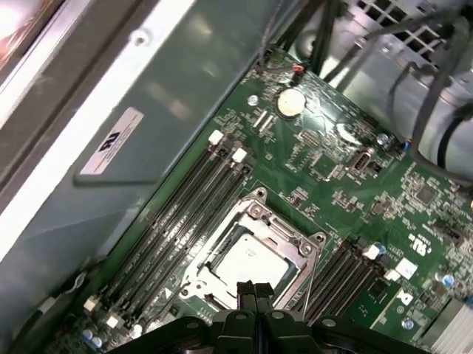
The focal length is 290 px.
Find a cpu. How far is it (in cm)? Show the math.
Position in the image: (247, 259)
Edge pixels: (231, 293), (268, 249)
Apparent span = sqrt((268 - 231)**2 + (293 - 249)**2) = 57 px
Physical span ~ 4.2 cm
Distance = focal length * physical span / apparent span = 290 * 4.2 / 57 = 21.4 cm
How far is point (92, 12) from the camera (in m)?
0.070
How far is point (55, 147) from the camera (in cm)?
7.1
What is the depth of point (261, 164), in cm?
21.9
